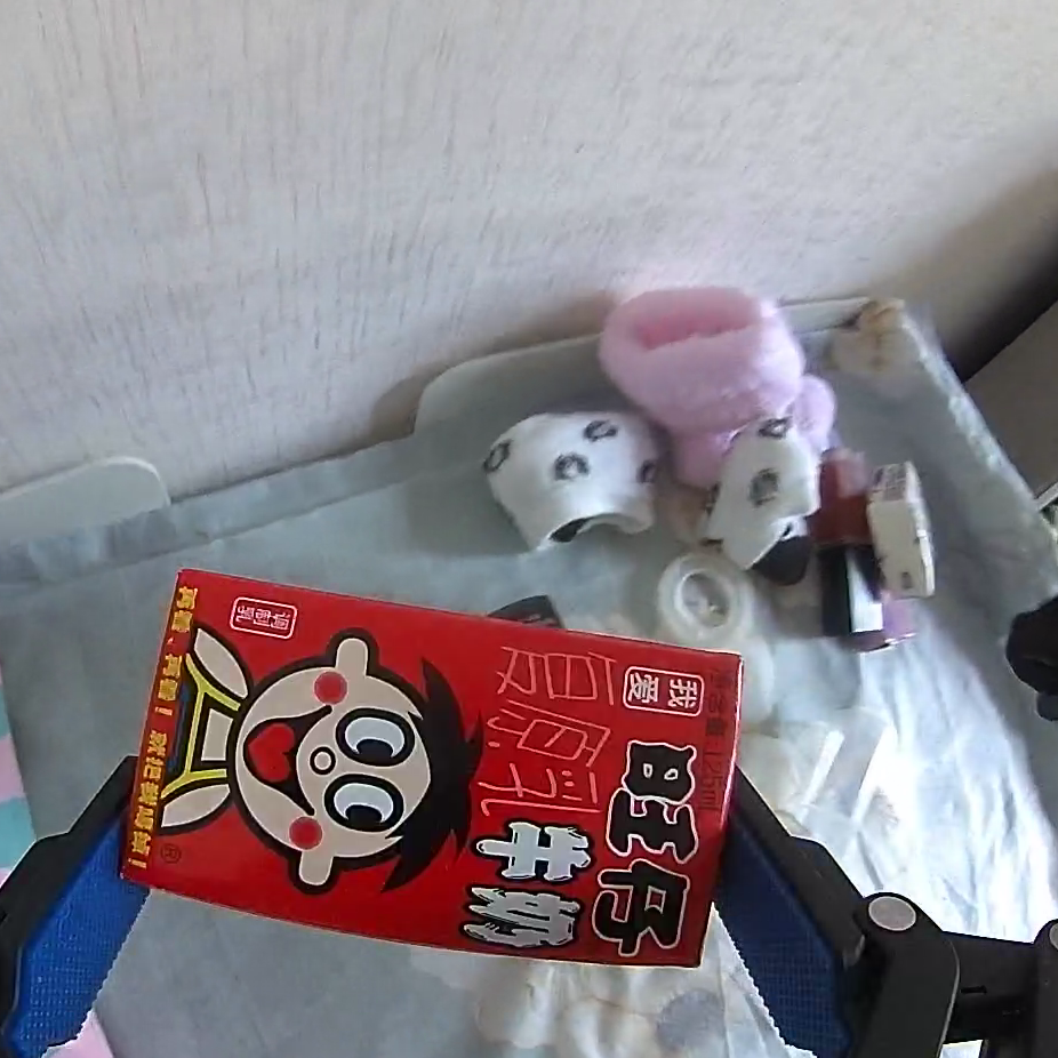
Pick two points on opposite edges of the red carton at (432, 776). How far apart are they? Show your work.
Physical span ≈ 4.6 cm
Opposite edges: (407, 941), (457, 615)
Span in the image = √((457 - 407)² + (941 - 615)²) = 330 px
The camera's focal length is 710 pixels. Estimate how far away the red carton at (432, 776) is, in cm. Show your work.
Depth = focal length × physical span / span in the image = 710 × 4.6 / 330 = 9.9 cm
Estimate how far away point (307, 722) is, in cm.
9.6
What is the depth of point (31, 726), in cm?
22.9
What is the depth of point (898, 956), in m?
0.06
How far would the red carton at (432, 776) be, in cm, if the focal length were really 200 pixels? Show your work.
Depth = focal length × physical span / span in the image = 200 × 4.6 / 330 = 2.8 cm
